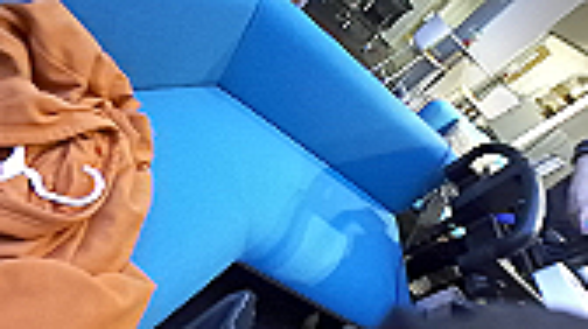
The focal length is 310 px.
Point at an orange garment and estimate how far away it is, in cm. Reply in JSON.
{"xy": [75, 285], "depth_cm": 36.7}
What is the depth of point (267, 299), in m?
1.189
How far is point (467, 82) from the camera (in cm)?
318.0
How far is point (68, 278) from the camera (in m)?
0.365
